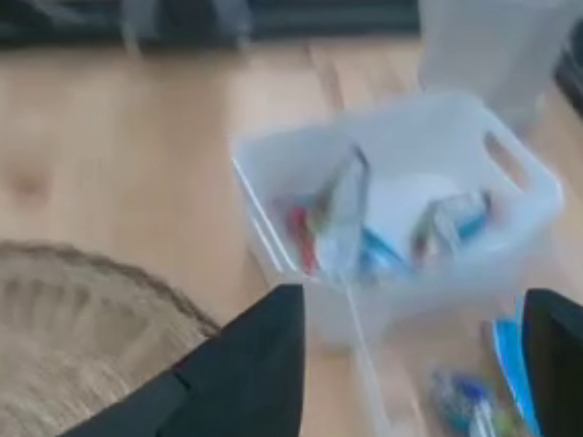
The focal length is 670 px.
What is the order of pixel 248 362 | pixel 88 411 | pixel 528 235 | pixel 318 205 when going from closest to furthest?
pixel 248 362 < pixel 88 411 < pixel 528 235 < pixel 318 205

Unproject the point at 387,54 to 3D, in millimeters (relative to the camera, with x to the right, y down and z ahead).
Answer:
(102, -174, 686)

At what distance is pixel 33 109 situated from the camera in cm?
60.1

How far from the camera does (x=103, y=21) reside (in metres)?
0.669

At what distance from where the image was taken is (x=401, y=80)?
2.147ft

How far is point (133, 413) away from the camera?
66 millimetres

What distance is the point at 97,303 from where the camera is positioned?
44.8cm

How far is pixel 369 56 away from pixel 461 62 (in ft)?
0.495

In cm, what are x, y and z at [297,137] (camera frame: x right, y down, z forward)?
(0.6, -5.8, 47.0)

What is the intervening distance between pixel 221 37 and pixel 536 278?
387 mm

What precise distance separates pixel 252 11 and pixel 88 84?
189 mm

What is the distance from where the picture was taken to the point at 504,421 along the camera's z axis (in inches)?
13.91

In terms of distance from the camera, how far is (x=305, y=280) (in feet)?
1.250

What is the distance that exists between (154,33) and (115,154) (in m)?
0.154

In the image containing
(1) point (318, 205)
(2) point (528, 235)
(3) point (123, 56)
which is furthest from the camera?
(3) point (123, 56)

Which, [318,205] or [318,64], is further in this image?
[318,64]

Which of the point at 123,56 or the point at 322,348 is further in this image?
the point at 123,56

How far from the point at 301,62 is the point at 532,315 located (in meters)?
0.598

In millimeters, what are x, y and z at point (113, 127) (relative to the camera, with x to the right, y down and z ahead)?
(-153, -79, 587)

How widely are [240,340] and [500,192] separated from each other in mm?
439

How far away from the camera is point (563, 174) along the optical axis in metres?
0.564

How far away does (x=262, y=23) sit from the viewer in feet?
2.256

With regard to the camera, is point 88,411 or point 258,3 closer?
point 88,411
